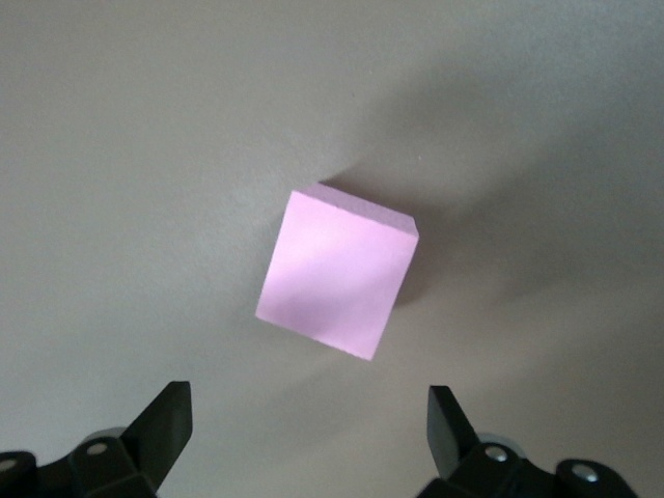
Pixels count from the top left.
[INFO] the spot at 531,65 distance from lens: 205mm
[INFO] proximity winner the spot at 569,44 vs the spot at 38,121: the spot at 569,44
[INFO] farther from camera (the spot at 366,465 vs the spot at 357,309): the spot at 366,465
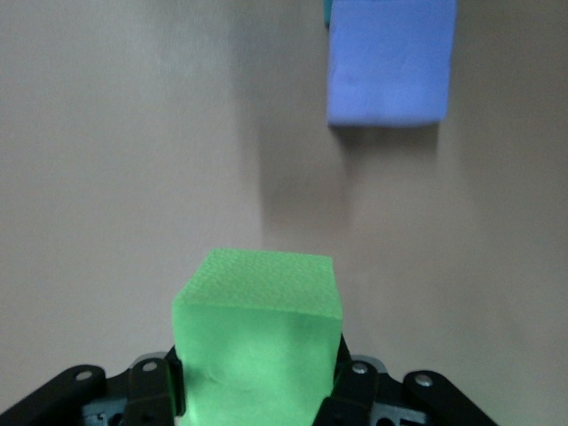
[INFO] the spot at 417,401 distance from lens: 102mm
[INFO] proximity winner the spot at 540,215 vs the spot at 80,370: the spot at 80,370
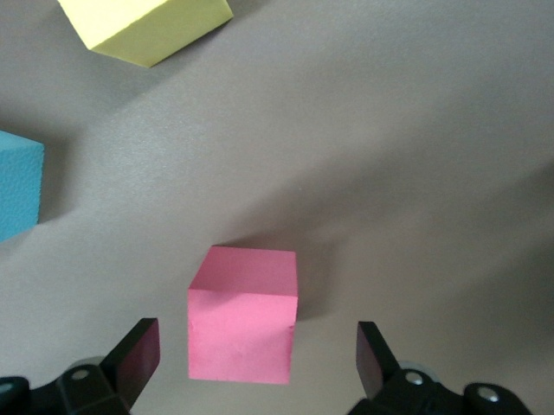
[INFO] the spot at 153,194 distance from lens: 225mm
